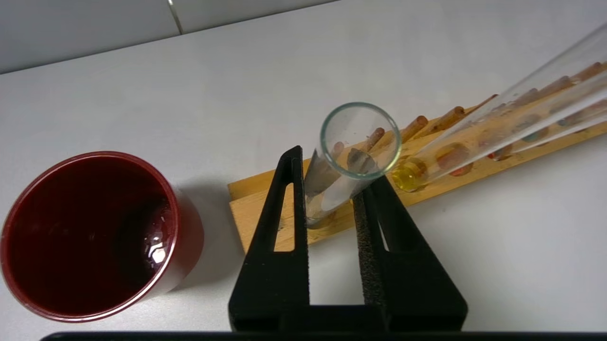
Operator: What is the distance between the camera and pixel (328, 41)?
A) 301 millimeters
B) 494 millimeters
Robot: A)
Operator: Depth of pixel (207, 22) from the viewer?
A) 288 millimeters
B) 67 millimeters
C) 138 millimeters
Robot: A)
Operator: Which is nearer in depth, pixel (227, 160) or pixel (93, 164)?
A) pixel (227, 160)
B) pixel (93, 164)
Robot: B)
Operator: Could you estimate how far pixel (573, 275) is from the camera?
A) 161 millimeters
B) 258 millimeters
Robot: B)
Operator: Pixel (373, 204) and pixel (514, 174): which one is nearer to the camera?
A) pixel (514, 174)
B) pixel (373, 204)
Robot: B)
